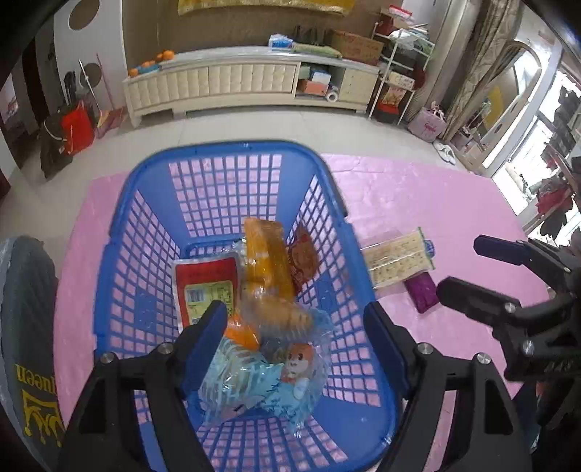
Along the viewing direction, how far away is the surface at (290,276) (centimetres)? 20.4
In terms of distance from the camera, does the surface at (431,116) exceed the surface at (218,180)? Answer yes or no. yes
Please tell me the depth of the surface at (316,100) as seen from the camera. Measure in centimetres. 127.8
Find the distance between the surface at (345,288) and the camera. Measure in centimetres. 14.5
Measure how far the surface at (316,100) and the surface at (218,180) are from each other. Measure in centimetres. 143.2
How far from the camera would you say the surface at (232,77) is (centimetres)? 101.8
